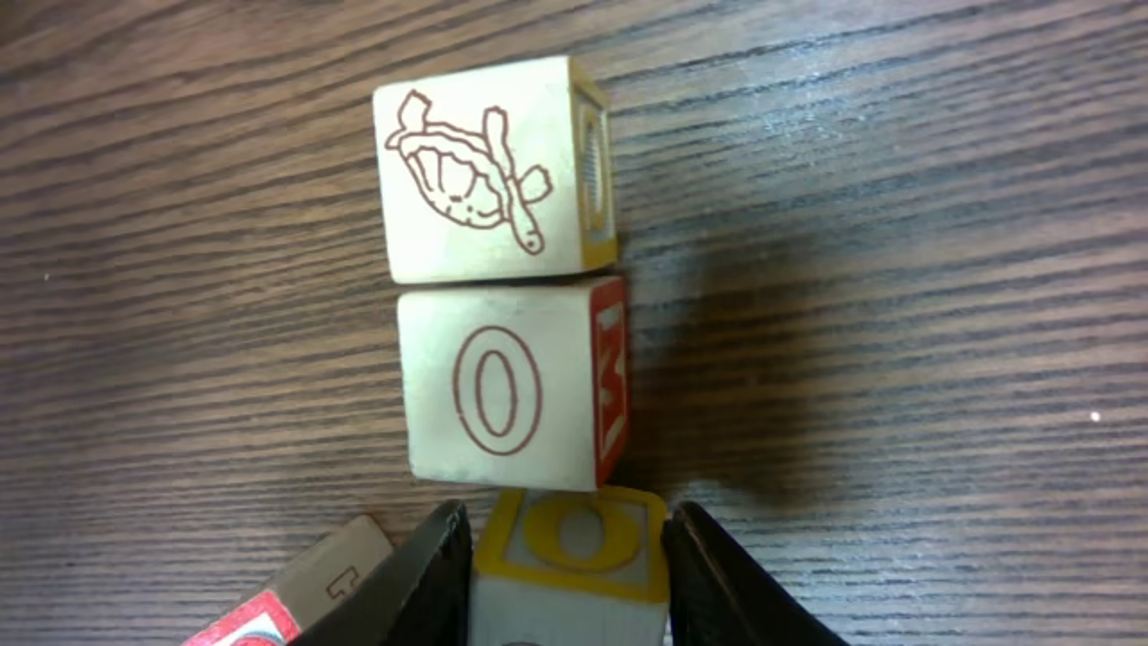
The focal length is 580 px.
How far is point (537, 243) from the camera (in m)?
0.081
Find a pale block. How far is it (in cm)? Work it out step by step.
Position in the image: (571, 575)
Edge pixels: (474, 566), (666, 566)
Apparent span = 666 - 474 = 192 px
Real span ≈ 2.8 cm
Distance from the camera = focal length * real span / apparent span = 580 * 2.8 / 192 = 8.5 cm
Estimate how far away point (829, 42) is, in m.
0.095
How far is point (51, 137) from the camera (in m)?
0.140
